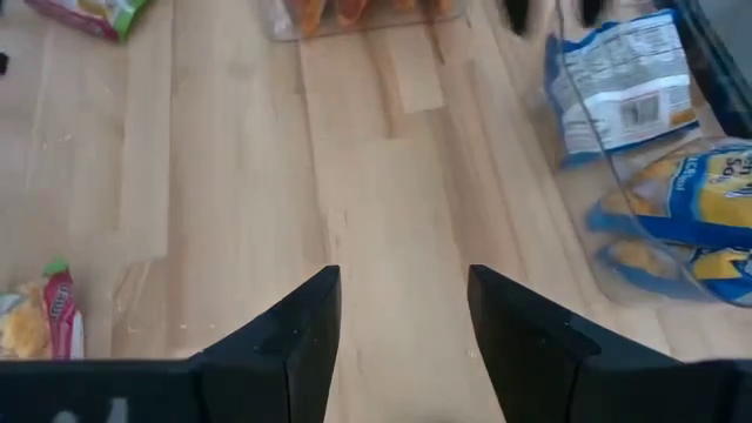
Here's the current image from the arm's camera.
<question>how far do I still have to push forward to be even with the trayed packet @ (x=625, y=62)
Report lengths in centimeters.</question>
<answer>22.9 cm</answer>
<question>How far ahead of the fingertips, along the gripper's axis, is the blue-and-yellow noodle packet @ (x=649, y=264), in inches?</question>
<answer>6.0 in</answer>
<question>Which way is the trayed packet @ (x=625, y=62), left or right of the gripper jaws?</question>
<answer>right</answer>
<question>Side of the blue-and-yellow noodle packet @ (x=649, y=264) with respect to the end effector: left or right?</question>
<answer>right</answer>
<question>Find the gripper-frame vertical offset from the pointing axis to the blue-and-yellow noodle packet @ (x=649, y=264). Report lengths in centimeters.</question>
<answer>7.8 cm down</answer>
